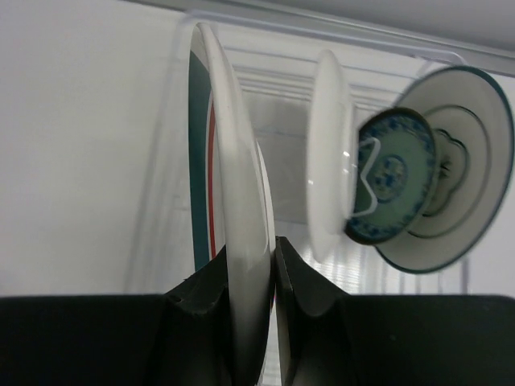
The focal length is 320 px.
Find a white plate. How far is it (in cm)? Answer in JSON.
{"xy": [462, 102], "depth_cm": 27.7}
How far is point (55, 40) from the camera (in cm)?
43.7
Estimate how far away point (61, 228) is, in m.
0.384
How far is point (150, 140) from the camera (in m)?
0.416
